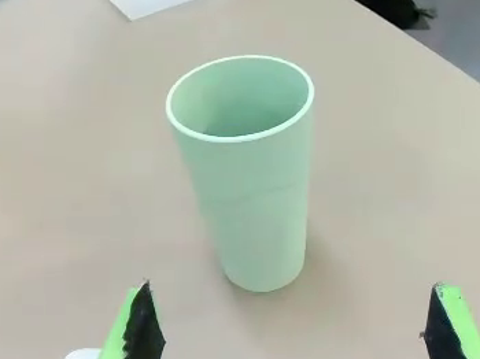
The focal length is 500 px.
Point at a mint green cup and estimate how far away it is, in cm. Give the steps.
Position in the image: (240, 108)
Opposite edges: (190, 171), (309, 175)
Span in the image = √((309 - 190)² + (175 - 171)²) = 119 px
True span ≈ 7.2 cm
Distance = focal length × true span / span in the image = 500 × 7.2 / 119 = 30.3 cm
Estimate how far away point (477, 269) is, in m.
0.37
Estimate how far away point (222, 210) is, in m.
0.30
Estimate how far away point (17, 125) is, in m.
0.55
